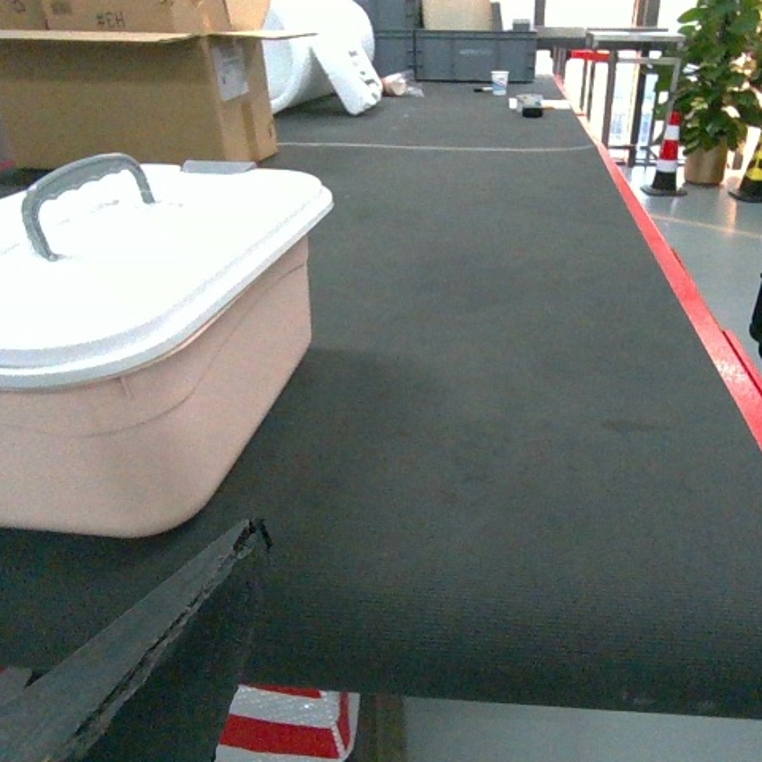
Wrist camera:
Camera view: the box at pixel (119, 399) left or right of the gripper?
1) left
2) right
1) left
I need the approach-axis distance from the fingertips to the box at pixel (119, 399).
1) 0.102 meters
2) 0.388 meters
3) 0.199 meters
3) 0.199 meters
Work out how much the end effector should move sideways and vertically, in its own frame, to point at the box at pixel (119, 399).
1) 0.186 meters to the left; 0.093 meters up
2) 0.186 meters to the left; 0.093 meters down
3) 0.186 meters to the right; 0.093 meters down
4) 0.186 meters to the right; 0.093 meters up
2) 0.186 meters to the left; 0.093 meters down
